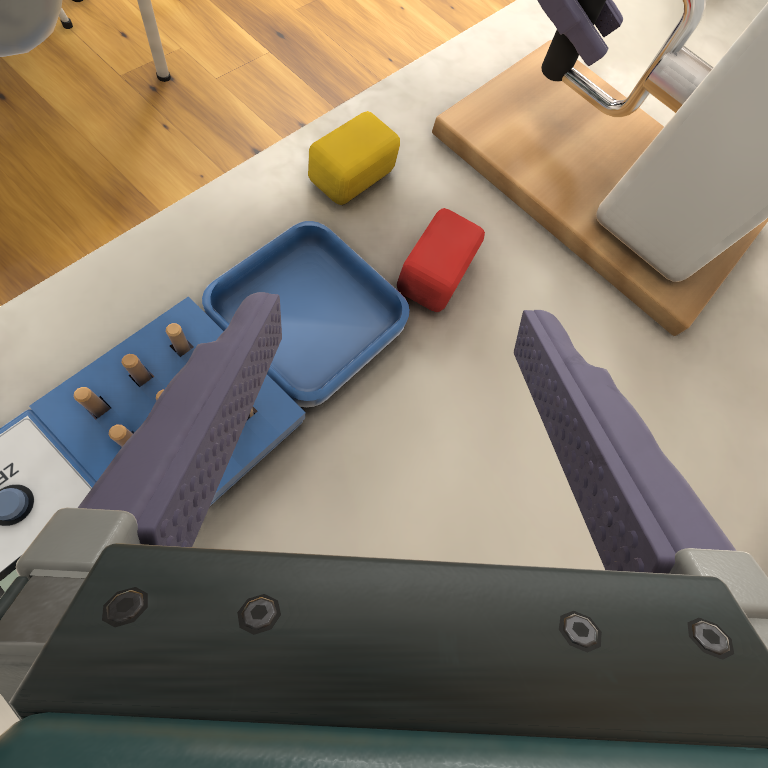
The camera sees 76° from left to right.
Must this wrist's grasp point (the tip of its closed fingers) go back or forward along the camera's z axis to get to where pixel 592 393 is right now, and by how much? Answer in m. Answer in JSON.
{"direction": "back", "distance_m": 0.048}

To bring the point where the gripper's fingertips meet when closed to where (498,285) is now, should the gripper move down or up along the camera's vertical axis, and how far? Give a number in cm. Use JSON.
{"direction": "up", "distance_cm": 6.6}

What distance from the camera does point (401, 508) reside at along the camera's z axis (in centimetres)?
34.1

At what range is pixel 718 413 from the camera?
0.42 metres

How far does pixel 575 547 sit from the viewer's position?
35.2cm

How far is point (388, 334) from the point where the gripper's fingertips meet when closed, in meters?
0.20

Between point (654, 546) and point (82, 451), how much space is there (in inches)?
12.45

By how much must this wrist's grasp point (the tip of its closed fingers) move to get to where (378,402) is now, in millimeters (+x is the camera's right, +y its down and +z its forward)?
(-10, 35, 199)

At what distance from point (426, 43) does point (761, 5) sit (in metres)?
1.44

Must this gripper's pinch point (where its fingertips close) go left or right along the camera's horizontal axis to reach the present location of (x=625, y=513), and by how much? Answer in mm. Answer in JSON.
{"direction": "right", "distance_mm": 39}

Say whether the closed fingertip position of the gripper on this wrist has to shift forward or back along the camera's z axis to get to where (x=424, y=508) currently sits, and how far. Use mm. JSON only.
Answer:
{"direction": "forward", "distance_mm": 177}

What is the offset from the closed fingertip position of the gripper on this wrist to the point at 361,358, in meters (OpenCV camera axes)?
(-0.022, 0.002, 0.186)

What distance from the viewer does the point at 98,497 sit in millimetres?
82

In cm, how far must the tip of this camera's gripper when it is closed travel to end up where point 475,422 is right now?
22.3

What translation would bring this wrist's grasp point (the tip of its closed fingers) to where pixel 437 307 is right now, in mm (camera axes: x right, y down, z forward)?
(38, -41, 224)

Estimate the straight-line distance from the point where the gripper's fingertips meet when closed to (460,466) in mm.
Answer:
215

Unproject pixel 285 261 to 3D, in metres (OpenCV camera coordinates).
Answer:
(-0.079, -0.098, 0.390)

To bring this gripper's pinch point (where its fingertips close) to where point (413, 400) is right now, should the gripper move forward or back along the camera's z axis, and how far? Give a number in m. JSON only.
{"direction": "forward", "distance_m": 0.205}

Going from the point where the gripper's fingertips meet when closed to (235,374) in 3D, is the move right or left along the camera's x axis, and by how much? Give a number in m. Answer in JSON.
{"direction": "left", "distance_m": 0.042}

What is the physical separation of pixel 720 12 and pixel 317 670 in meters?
0.92
